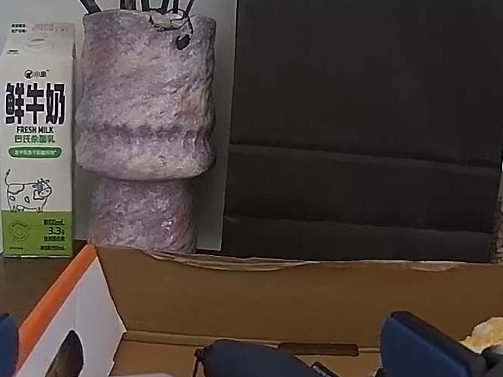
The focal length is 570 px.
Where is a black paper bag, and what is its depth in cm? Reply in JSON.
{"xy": [372, 49], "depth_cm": 47.4}
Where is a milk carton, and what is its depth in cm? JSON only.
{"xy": [37, 56], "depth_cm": 51.6}
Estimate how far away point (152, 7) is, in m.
0.48
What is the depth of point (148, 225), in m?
0.52
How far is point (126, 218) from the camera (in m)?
0.52
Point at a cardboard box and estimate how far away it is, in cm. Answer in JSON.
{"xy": [135, 311], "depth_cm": 38.9}
